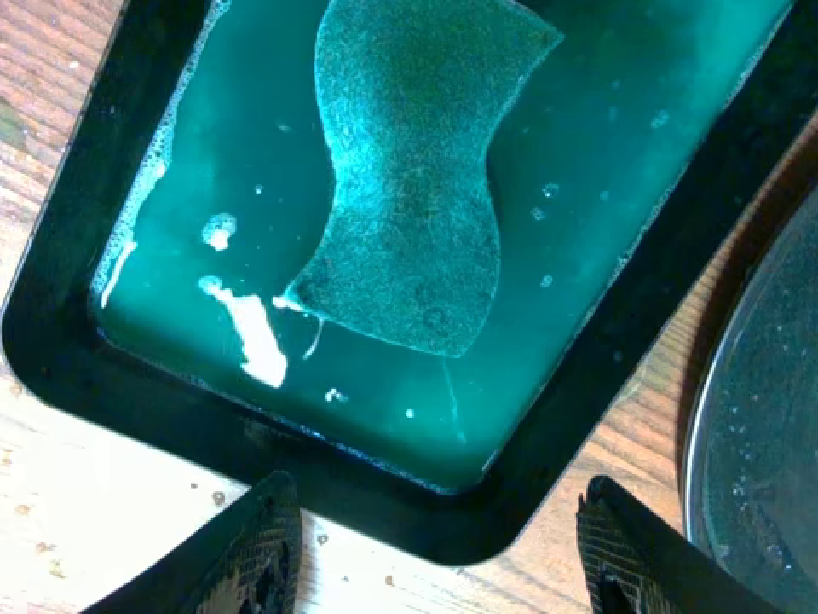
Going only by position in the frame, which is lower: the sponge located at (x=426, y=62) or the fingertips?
The fingertips are lower in the frame.
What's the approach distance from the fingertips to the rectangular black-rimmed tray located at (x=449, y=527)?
I'd say 3.6 in.
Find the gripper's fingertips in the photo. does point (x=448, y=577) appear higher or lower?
In the photo, point (x=448, y=577) appears lower than the gripper's fingertips.
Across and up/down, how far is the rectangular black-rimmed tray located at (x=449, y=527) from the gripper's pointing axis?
The gripper should go 0.2 in to the right and 4.2 in down.
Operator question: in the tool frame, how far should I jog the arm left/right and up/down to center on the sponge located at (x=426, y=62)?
The alignment correction needed for the sponge located at (x=426, y=62) in the gripper's frame is 0.2 in to the left and 2.5 in up.
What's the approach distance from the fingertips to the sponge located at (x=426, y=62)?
I'd say 5.3 in.
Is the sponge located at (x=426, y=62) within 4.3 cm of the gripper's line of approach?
No
